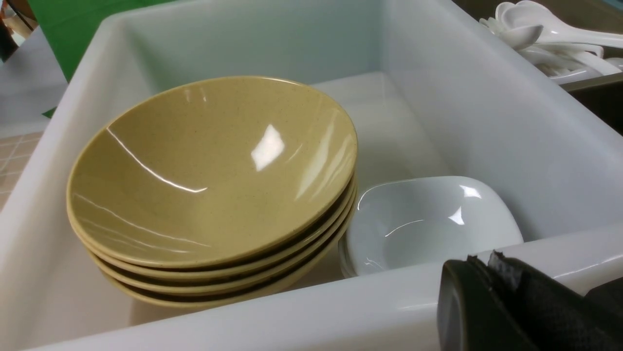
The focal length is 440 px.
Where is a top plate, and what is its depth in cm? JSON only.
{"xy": [215, 169], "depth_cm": 42.9}
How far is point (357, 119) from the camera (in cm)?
58.1
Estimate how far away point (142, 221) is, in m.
0.369
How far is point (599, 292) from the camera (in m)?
0.210
